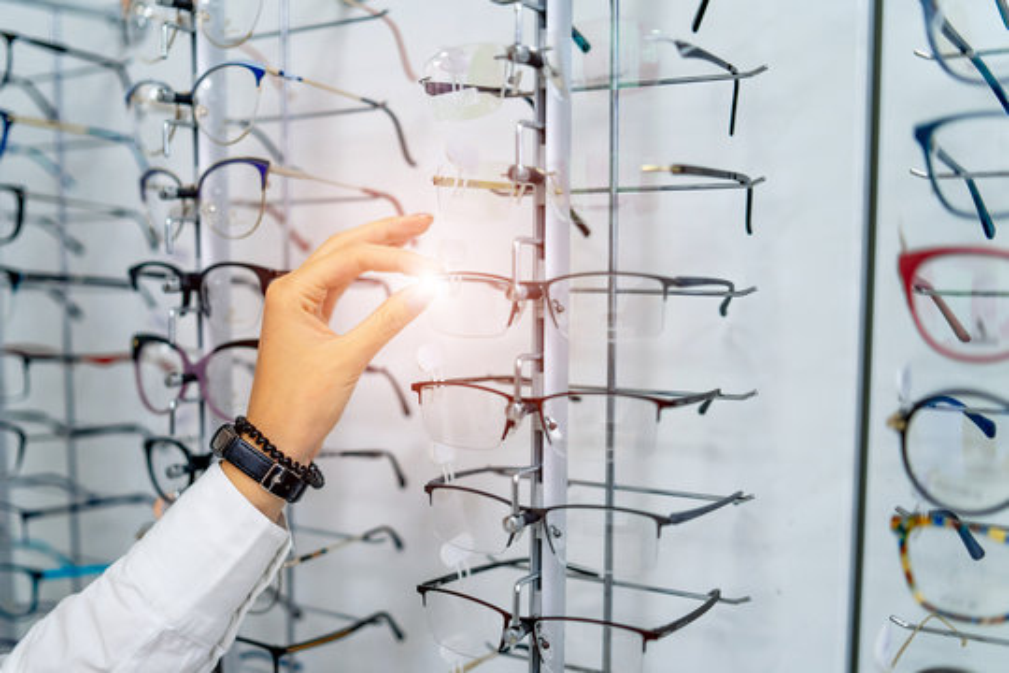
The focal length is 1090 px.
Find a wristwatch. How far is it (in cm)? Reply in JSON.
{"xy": [256, 464], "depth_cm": 53.9}
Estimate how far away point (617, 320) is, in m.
0.620
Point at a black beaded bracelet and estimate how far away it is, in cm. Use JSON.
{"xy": [279, 457], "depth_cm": 54.3}
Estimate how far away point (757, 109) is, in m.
0.682
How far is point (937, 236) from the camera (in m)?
0.362
